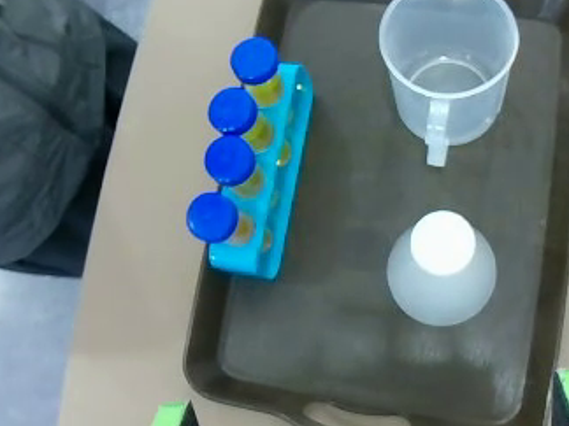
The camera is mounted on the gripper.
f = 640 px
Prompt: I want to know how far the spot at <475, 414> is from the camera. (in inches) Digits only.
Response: 18.3

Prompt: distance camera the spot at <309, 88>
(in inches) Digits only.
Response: 21.1

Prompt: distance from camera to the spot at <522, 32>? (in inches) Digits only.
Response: 20.5

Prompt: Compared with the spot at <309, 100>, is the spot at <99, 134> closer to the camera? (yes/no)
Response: no

